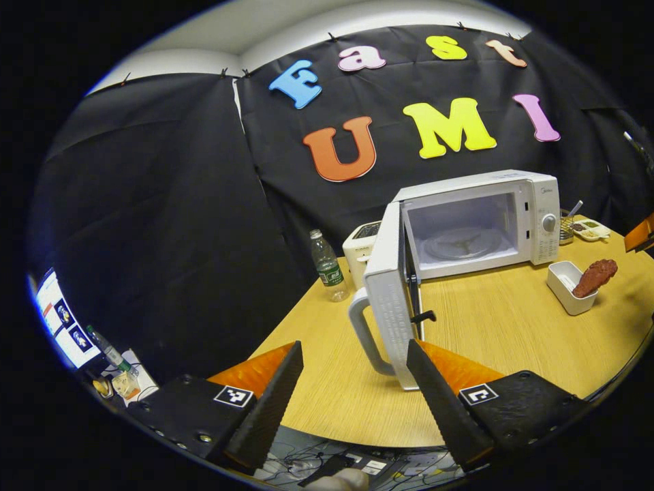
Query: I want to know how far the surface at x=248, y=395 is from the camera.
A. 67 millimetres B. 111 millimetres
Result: A.
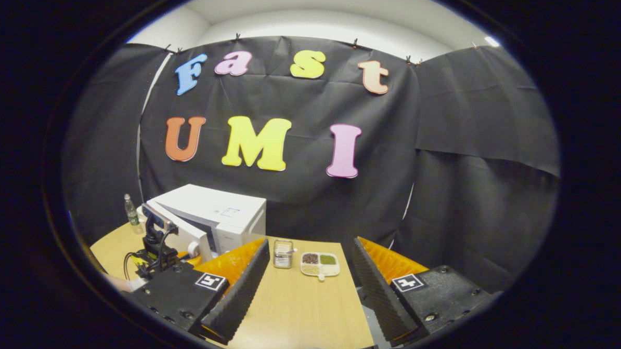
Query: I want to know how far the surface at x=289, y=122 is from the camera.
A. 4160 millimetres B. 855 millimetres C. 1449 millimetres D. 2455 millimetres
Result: B.
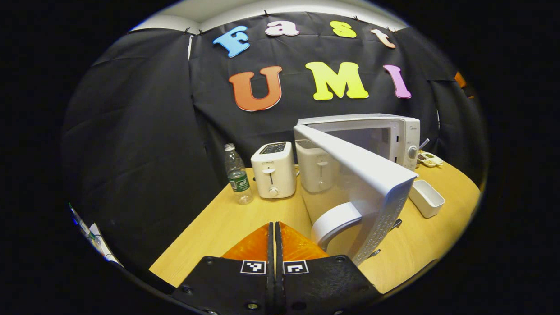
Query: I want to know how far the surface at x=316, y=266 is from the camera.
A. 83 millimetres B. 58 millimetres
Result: B.
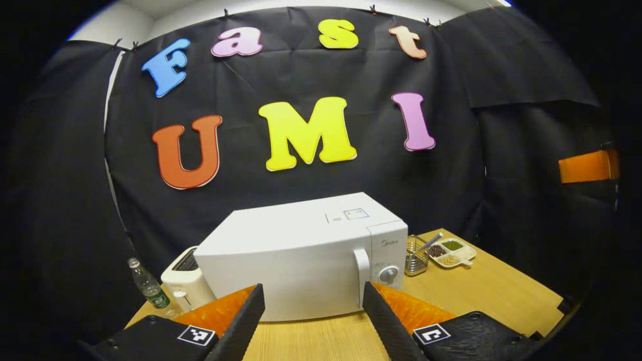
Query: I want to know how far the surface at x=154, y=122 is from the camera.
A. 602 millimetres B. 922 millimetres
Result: A.
